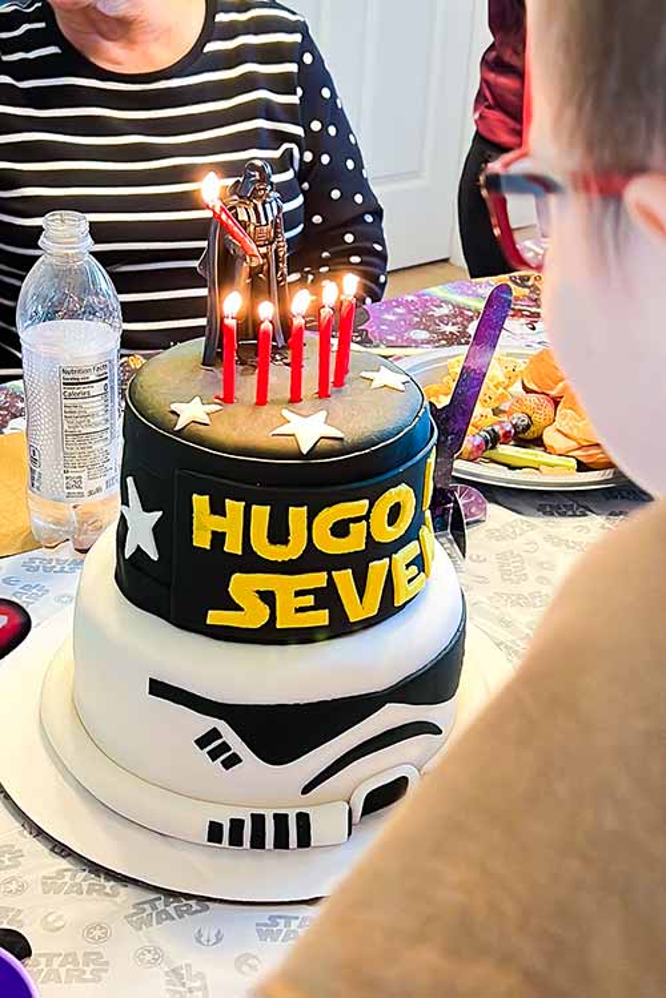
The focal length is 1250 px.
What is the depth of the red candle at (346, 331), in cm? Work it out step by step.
Edges: (351, 273), (338, 388)
True size ~ 8.1 cm
Size in pixels = sqrt((351 - 338)**2 + (388 - 273)**2) = 116 px
Distance from the camera = focal length * true size / size in pixels = 1250 * 8.1 / 116 = 87.3 cm
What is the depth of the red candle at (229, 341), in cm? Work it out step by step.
Edges: (232, 291), (225, 404)
True size ~ 7.7 cm
Size in pixels = sqrt((232 - 225)**2 + (404 - 291)**2) = 113 px
Distance from the camera = focal length * true size / size in pixels = 1250 * 7.7 / 113 = 85.2 cm
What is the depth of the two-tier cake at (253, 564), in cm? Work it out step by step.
Edges: (310, 336), (310, 849)
True size ~ 34.2 cm
Size in pixels = 849 - 336 = 513 px
Distance from the camera = focal length * true size / size in pixels = 1250 * 34.2 / 513 = 83.3 cm
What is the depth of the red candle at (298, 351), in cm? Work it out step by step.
Edges: (302, 289), (291, 403)
True size ~ 7.9 cm
Size in pixels = sqrt((302 - 291)**2 + (403 - 289)**2) = 115 px
Distance from the camera = focal length * true size / size in pixels = 1250 * 7.9 / 115 = 85.9 cm
